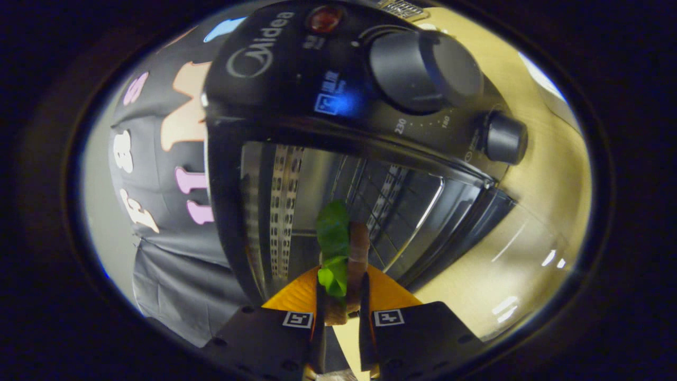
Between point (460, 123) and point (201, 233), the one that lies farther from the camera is point (201, 233).
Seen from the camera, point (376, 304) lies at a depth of 7cm.
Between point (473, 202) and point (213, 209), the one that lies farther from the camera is point (473, 202).
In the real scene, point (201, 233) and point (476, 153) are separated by 93cm, point to point.
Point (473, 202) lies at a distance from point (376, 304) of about 10cm.
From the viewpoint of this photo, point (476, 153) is 6cm away.
